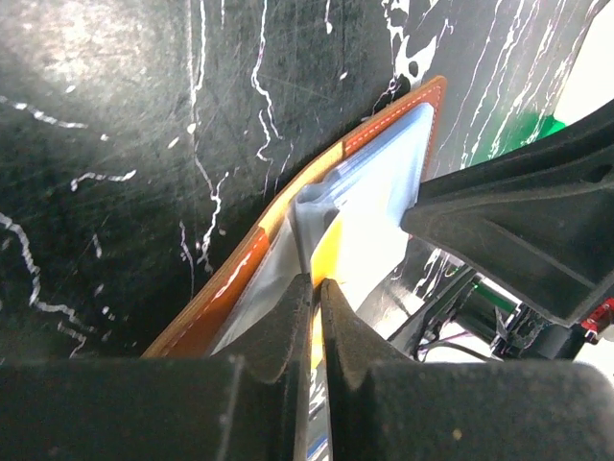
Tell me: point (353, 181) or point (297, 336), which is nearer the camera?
Point (297, 336).
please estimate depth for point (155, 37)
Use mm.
80mm.
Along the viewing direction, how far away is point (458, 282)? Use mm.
478mm.
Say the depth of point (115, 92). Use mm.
80mm.
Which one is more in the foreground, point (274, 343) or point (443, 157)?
Point (274, 343).
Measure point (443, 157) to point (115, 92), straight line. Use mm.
188mm.
